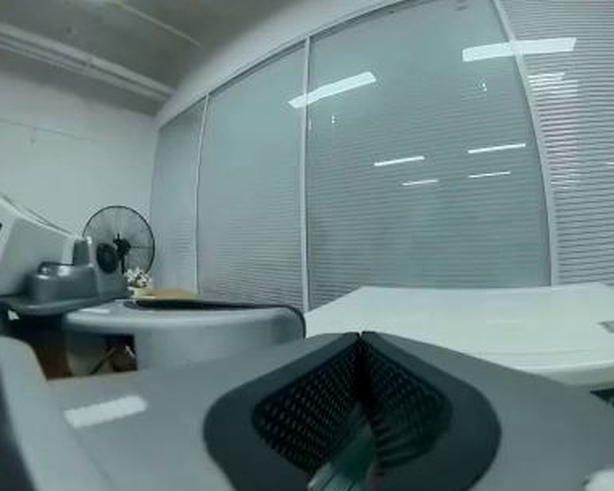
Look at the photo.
Of pixel x=236, y=210 and pixel x=482, y=84, the one sitting further away is pixel x=236, y=210.
Seen from the camera, pixel x=308, y=115 lies at a depth of 1.21 meters.
The camera sees pixel x=337, y=71 at a depth of 1.09 meters.
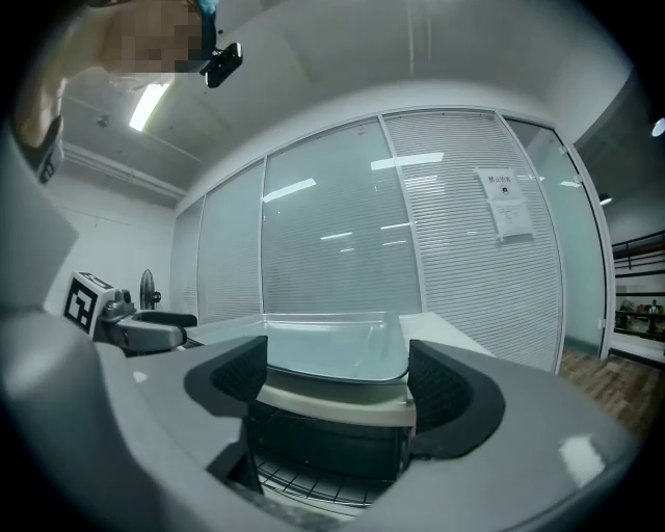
Of pixel x=307, y=407 and pixel x=369, y=200, the one sitting further away is pixel x=369, y=200.
Seen from the camera, pixel x=242, y=160 lies at a depth of 1.40 meters.
The camera sees pixel x=469, y=317 at a depth of 0.67 meters.
